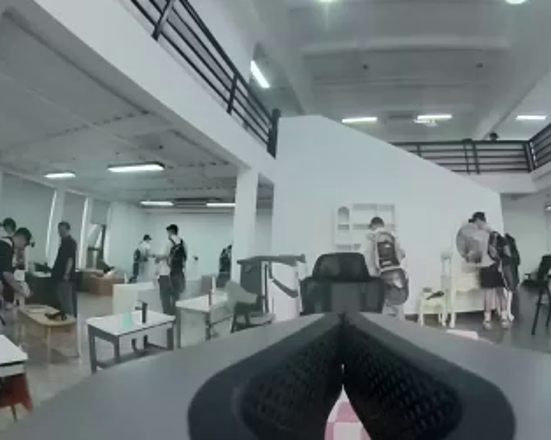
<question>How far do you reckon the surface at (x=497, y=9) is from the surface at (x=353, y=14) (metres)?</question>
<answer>roughly 3.39 metres</answer>
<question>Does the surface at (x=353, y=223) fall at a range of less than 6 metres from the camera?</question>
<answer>yes</answer>
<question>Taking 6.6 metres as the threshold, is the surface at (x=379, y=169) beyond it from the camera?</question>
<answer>no</answer>
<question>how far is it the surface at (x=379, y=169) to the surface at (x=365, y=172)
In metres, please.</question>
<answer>roughly 0.25 metres</answer>
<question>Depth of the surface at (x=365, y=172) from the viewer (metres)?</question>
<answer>roughly 4.24 metres</answer>
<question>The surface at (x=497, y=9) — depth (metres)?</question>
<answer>roughly 3.36 metres</answer>
